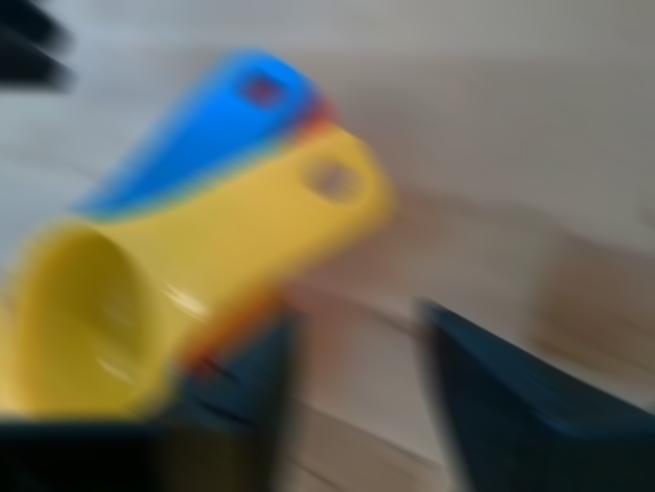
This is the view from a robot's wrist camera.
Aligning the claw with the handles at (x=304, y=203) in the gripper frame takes 0.02 meters to the left and 0.03 meters up.
